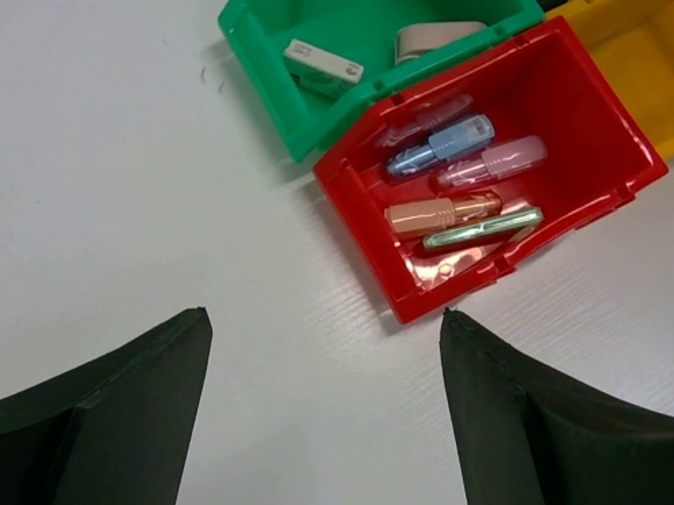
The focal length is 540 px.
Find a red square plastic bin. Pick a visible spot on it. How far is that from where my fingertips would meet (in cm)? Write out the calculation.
Where the fingertips would meet: at (320, 322), depth ≈ 14.9 cm
Red square plastic bin: at (537, 85), depth ≈ 36.5 cm
Ahead = object depth − fingertip depth = 36.5 − 14.9 = 21.6 cm
Right of the fingertips ≈ 13.9 cm
Down from the fingertips ≈ -13.6 cm
Straight-line distance = √(ahead² + right² + down²) = √(21.6² + 13.9² + (-13.6)²) = 29.1 cm
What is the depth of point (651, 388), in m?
0.370
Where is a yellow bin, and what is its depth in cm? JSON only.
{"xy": [655, 30], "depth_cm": 43.8}
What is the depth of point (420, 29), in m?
0.378
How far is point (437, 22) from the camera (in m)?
0.377
